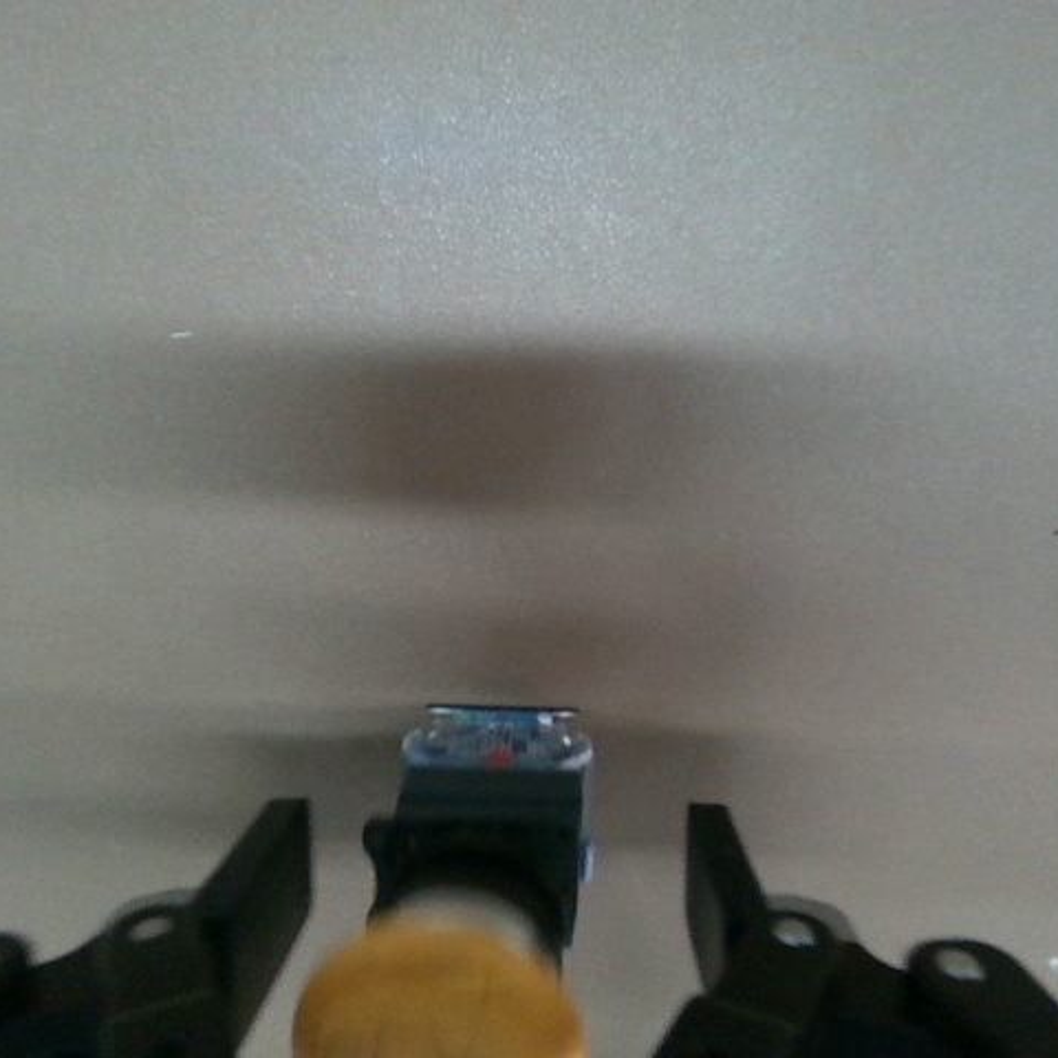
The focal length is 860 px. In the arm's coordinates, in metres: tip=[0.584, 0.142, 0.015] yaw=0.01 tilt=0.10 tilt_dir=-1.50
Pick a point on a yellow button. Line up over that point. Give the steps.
Yellow button: at (437, 997)
Going straight down, the gripper lands at: (509, 789)
Offset right in the picture ~ -0.005 m
Offset up in the picture ~ 0.021 m (as if seen from straight overhead; perspective puts the point's pixel below the landing spot)
Picture right, in the arm's axes = (cos(yaw), sin(yaw)) = (cos(0.01), sin(0.01)) = (1.000, 0.010)
Picture up, in the arm's axes = (-sin(yaw), cos(yaw)) = (-0.010, 1.000)
Move = offset right * picture right + offset up * picture up = -0.005 * (1.000, 0.010) + 0.021 * (-0.010, 1.000) = (-0.005, 0.021) m
Goal = tip + move = (0.584, 0.142) + (-0.005, 0.021) = (0.579, 0.163) m
Length of the move = sqrt((-0.005)**2 + 0.021**2) = 0.022 m
Lined up before the move (within 0.02 m)? 0.022 >= 0.02, so no
